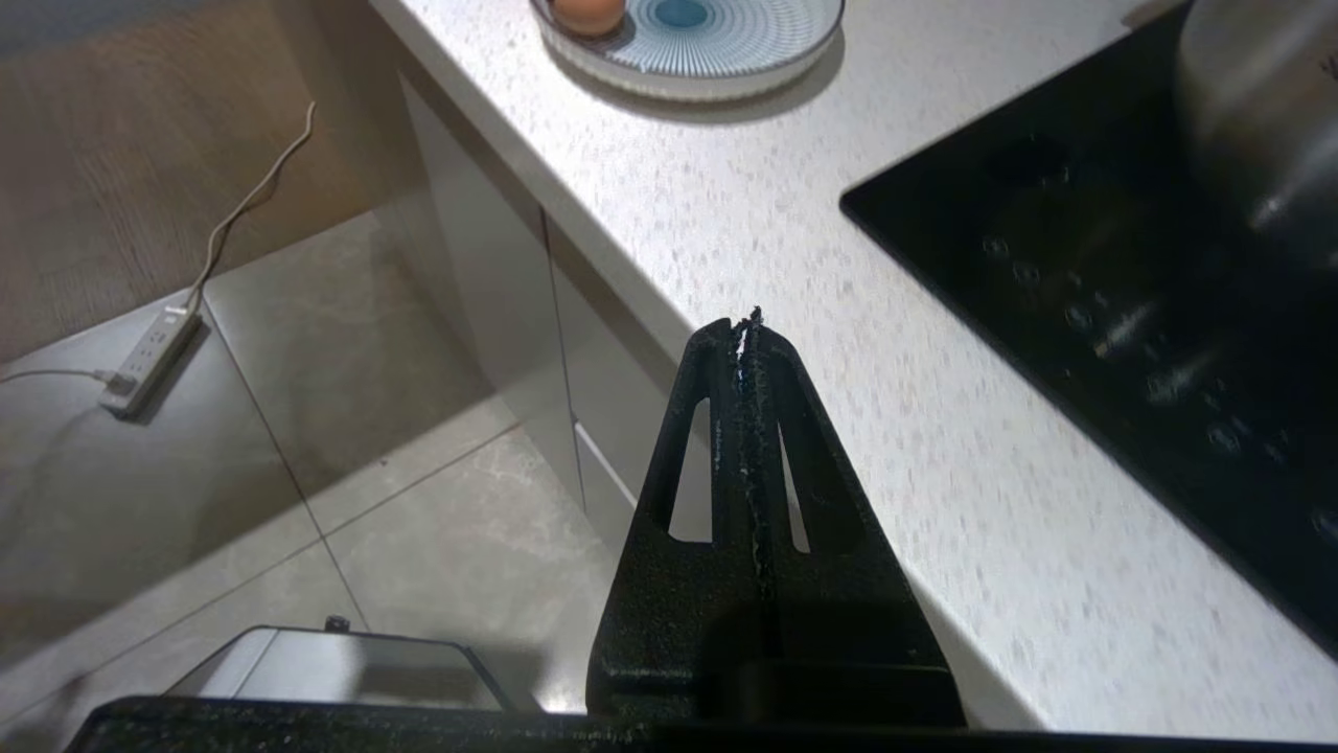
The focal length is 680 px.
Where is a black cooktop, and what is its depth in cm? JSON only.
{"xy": [1047, 218], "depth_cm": 33.0}
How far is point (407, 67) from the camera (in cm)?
53.0
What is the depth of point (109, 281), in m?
1.269
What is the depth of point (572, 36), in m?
0.362
